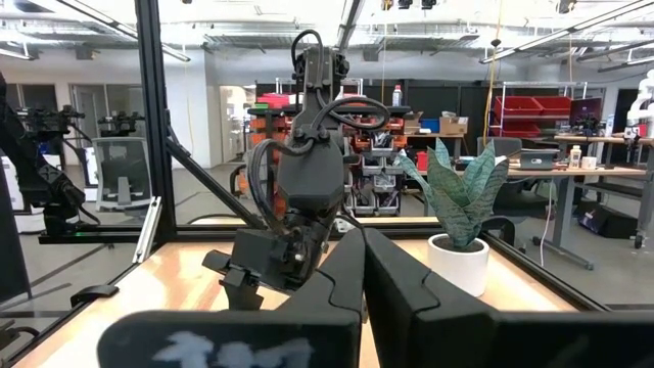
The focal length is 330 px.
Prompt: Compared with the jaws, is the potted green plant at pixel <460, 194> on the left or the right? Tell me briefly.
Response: Right, that's it.

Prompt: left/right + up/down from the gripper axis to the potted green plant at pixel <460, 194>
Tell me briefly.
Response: Shift 18.1 centimetres to the right and 12.7 centimetres down.

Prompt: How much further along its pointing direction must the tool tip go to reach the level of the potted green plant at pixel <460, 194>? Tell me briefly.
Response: 34.9 centimetres more.

